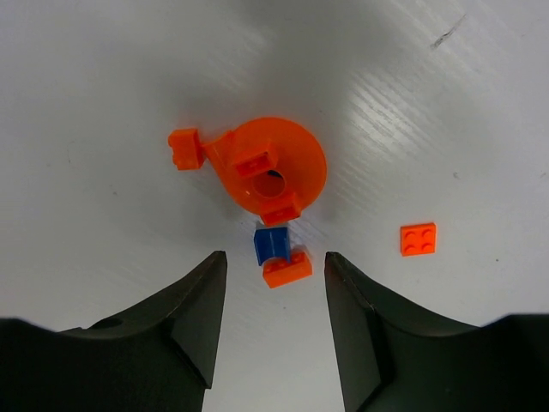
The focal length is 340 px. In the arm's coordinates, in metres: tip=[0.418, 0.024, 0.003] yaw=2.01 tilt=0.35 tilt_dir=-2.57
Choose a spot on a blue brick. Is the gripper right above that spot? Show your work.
Blue brick: pixel (272, 245)
Going straight down, the gripper lands at: (276, 237)
Offset right in the image ≈ -0.002 m
Offset up in the image ≈ -0.005 m
Image right, in the arm's axes = (cos(yaw), sin(yaw)) = (cos(2.01), sin(2.01)) = (-0.425, 0.905)
Image up, in the arm's axes = (-sin(yaw), cos(yaw)) = (-0.905, -0.425)
Move = offset right * image right + offset up * image up = -0.002 * (-0.425, 0.905) + (-0.005) * (-0.905, -0.425) = (0.005, 0.000) m
Goal = tip + move = (0.418, 0.024) + (0.005, 0.000) = (0.423, 0.024) m
Distance to move = sqrt(0.005^2 + 0.000^2) = 0.005 m
Lined up (within 0.02 m)? 0.005 < 0.02, so yes
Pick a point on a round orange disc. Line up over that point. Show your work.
Round orange disc: pixel (302, 150)
Going straight down, the gripper lands at: (276, 237)
Offset right in the image ≈ 0.011 m
Offset up in the image ≈ 0.045 m
Image right, in the arm's axes = (cos(yaw), sin(yaw)) = (cos(2.01), sin(2.01)) = (-0.425, 0.905)
Image up, in the arm's axes = (-sin(yaw), cos(yaw)) = (-0.905, -0.425)
Move = offset right * image right + offset up * image up = 0.011 * (-0.425, 0.905) + 0.045 * (-0.905, -0.425) = (-0.045, -0.009) m
Goal = tip + move = (0.418, 0.024) + (-0.045, -0.009) = (0.373, 0.015) m
Distance to move = sqrt((-0.045)^2 + (-0.009)^2) = 0.046 m
Lined up to begin with (within 0.02 m)? 0.046 >= 0.02, so no
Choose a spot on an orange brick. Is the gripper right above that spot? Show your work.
Orange brick: pixel (287, 269)
Going straight down, the gripper lands at: (276, 237)
Offset right in the image ≈ 0.006 m
Offset up in the image ≈ -0.017 m
Image right, in the arm's axes = (cos(yaw), sin(yaw)) = (cos(2.01), sin(2.01)) = (-0.425, 0.905)
Image up, in the arm's axes = (-sin(yaw), cos(yaw)) = (-0.905, -0.425)
Move = offset right * image right + offset up * image up = 0.006 * (-0.425, 0.905) + (-0.017) * (-0.905, -0.425) = (0.013, 0.013) m
Goal = tip + move = (0.418, 0.024) + (0.013, 0.013) = (0.431, 0.037) m
Distance to move = sqrt(0.013^2 + 0.013^2) = 0.018 m
Lined up (within 0.02 m)? 0.018 < 0.02, so yes
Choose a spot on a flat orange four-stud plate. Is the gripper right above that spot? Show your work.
Flat orange four-stud plate: pixel (418, 239)
Going straight down, the gripper lands at: (276, 237)
Offset right in the image ≈ 0.069 m
Offset up in the image ≈ -0.001 m
Image right, in the arm's axes = (cos(yaw), sin(yaw)) = (cos(2.01), sin(2.01)) = (-0.425, 0.905)
Image up, in the arm's axes = (-sin(yaw), cos(yaw)) = (-0.905, -0.425)
Move = offset right * image right + offset up * image up = 0.069 * (-0.425, 0.905) + (-0.001) * (-0.905, -0.425) = (-0.028, 0.063) m
Goal = tip + move = (0.418, 0.024) + (-0.028, 0.063) = (0.390, 0.087) m
Distance to move = sqrt((-0.028)^2 + 0.063^2) = 0.069 m
Lined up (within 0.02 m)? 0.069 >= 0.02, so no
